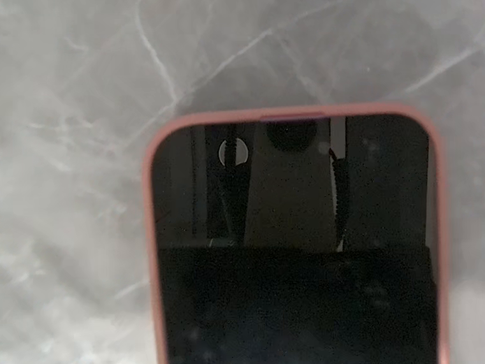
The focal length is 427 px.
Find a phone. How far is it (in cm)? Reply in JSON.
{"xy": [295, 305], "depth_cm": 11.8}
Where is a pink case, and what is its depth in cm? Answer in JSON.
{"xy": [153, 267], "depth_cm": 11.6}
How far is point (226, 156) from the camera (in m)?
0.12
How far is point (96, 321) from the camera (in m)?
0.12
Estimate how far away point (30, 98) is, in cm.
11.1
